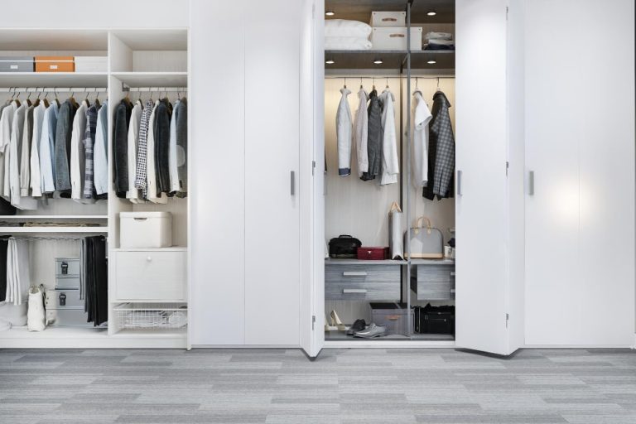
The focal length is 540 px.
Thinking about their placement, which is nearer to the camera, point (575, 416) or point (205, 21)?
point (575, 416)

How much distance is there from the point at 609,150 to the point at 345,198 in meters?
2.08

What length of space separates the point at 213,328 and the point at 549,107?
3018mm

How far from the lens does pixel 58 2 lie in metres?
4.03

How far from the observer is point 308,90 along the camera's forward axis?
148 inches

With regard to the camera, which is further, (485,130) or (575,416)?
(485,130)

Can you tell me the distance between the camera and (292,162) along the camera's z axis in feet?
13.2

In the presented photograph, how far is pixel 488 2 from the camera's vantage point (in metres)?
3.80

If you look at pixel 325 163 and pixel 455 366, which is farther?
pixel 325 163

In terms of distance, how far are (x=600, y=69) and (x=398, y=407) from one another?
2944 mm

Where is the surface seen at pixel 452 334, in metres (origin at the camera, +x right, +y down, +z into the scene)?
(1.05, 0.95, 4.18)

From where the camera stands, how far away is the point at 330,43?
13.8 feet

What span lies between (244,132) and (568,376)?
109 inches

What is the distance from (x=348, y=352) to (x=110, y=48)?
290 cm

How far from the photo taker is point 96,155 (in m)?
4.14

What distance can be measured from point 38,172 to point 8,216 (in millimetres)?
473

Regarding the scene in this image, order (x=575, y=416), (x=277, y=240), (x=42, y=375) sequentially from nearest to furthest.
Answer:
(x=575, y=416), (x=42, y=375), (x=277, y=240)

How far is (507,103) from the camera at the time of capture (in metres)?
3.75

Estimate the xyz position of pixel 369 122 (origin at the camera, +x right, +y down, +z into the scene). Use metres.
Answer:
(0.42, -0.72, 4.32)

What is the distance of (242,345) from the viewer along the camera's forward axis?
159 inches

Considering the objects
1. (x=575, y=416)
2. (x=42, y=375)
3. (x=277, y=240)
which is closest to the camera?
(x=575, y=416)

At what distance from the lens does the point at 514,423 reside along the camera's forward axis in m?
2.63

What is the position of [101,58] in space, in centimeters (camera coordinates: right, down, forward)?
(-169, -120, 418)
